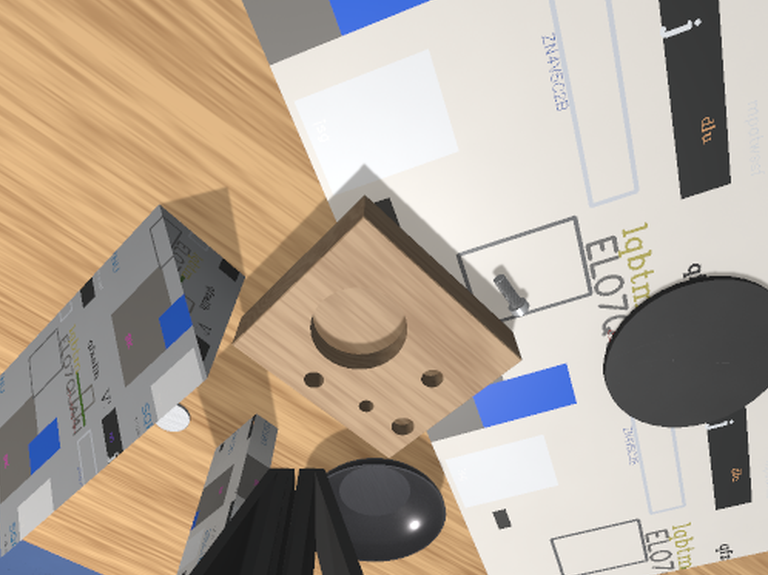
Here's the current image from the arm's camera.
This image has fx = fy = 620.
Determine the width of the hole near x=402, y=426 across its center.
12 mm.
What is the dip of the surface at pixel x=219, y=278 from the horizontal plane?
90°.
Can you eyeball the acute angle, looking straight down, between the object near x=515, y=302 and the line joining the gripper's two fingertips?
52°.
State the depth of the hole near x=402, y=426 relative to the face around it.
8 mm.
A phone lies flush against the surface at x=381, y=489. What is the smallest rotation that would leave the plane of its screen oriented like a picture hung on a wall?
90°.
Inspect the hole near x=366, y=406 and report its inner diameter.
7 mm.
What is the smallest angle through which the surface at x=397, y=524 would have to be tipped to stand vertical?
59°.
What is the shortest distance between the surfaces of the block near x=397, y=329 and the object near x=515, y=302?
7 mm.
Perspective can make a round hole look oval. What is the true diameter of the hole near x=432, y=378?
11 mm.
